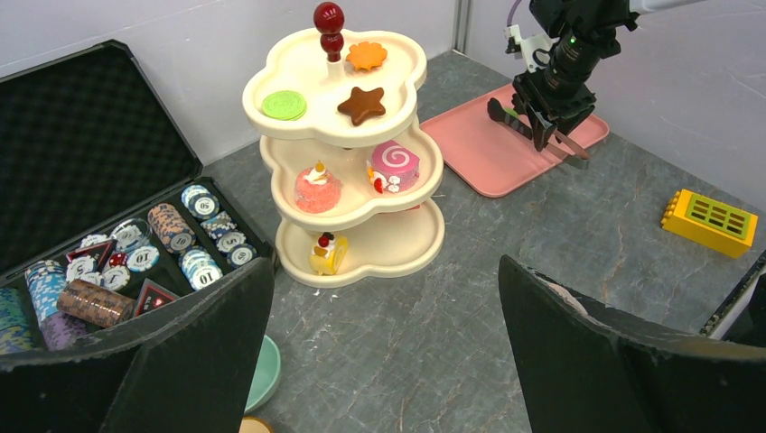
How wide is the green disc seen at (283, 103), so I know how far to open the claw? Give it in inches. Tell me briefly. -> The width across the green disc seen at (283, 103) works out to 1.7 in.
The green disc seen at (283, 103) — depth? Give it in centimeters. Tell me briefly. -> The distance from the camera to the green disc seen at (283, 103) is 39.5 cm.
